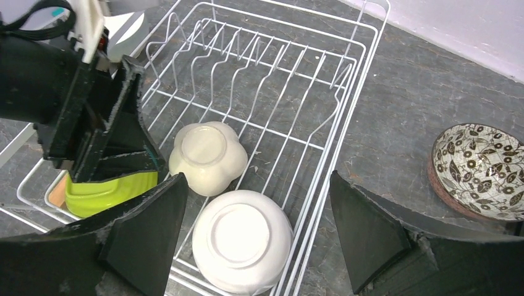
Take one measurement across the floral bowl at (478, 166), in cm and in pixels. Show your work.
True size ≈ 10.7 cm
Edges: (477, 123), (477, 214)
Size in pixels = 214 - 123 = 91 px
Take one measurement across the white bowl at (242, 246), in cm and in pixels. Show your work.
True size ≈ 9.6 cm
Edges: (195, 226), (288, 257)
Size in pixels = √((288 - 195)² + (257 - 226)²) = 98 px
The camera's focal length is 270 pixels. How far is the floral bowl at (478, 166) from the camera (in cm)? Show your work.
Distance = focal length × true size / size in pixels = 270 × 10.7 / 91 = 31.7 cm
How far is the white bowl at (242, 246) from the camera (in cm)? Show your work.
Distance = focal length × true size / size in pixels = 270 × 9.6 / 98 = 26.4 cm
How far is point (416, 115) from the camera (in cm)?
39.3
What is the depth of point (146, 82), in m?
0.440
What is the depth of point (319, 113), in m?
0.400
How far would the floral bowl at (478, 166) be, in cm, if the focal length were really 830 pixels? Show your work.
Distance = focal length × true size / size in pixels = 830 × 10.7 / 91 = 97.6 cm
